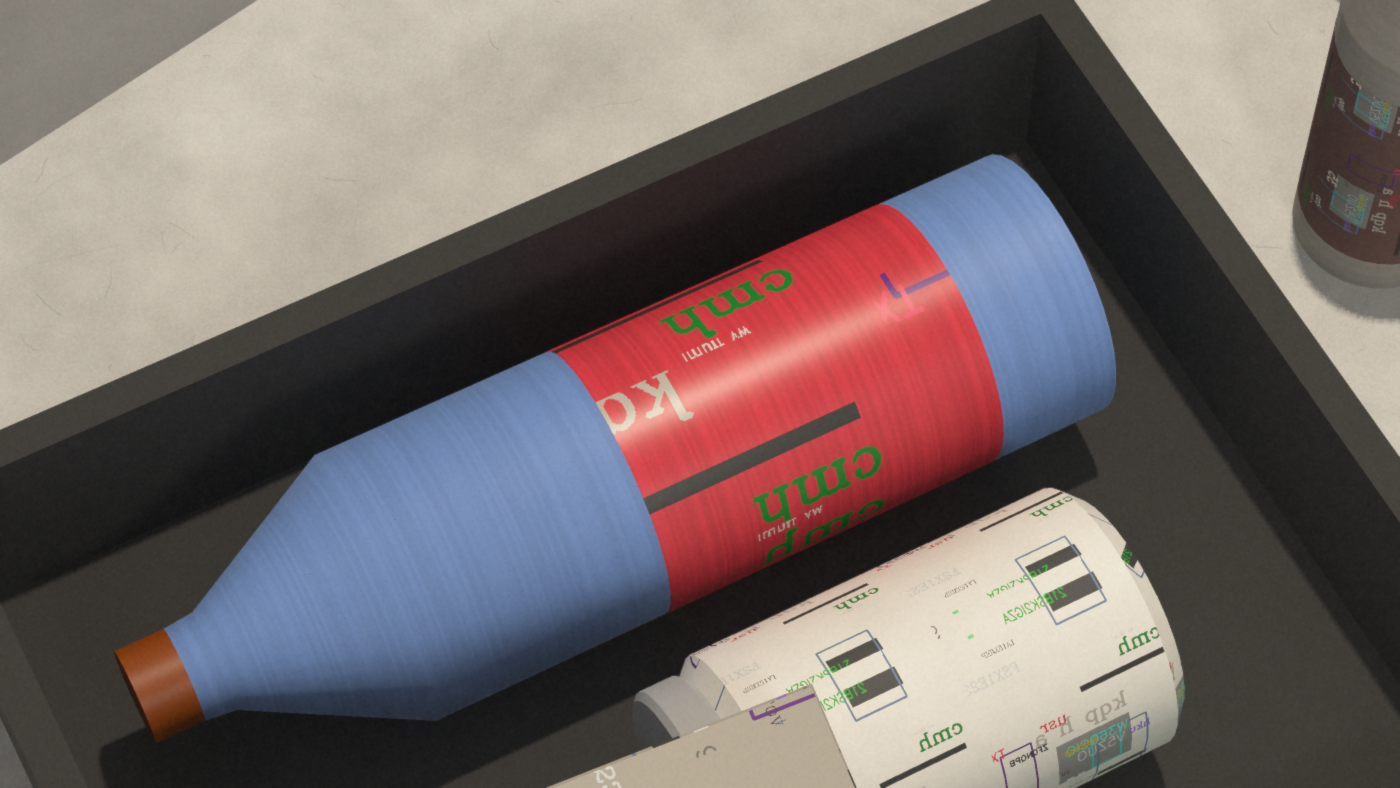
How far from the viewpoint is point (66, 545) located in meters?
1.14

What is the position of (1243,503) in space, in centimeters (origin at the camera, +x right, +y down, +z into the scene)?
(17.3, 3.5, 115.8)

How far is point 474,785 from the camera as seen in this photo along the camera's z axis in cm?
111.1

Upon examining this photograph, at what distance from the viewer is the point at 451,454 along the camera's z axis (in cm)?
107.0

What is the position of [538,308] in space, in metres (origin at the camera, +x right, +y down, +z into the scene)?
(-0.052, -0.027, 1.164)

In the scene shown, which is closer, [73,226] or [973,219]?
[973,219]

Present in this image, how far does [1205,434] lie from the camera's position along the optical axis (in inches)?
46.12

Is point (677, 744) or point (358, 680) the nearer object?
point (677, 744)

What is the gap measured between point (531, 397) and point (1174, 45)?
299 mm

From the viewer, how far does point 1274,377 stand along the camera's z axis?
1.11 metres

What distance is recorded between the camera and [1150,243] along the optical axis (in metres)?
1.16

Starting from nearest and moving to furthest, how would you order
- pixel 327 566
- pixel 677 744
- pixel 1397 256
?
pixel 677 744 < pixel 327 566 < pixel 1397 256

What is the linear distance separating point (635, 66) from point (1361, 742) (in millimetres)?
342

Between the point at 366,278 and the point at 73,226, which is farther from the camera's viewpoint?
the point at 73,226

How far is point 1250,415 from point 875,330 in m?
0.14

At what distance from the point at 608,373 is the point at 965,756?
0.516 feet

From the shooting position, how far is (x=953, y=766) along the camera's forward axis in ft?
3.40

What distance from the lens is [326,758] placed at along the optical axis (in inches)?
43.96

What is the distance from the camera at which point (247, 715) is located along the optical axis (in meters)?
1.12

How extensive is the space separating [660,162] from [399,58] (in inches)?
5.98

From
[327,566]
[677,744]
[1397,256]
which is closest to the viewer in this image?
[677,744]

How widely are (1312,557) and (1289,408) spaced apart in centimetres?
5.9

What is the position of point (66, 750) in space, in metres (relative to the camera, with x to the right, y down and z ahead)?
(-0.181, 0.102, 1.040)
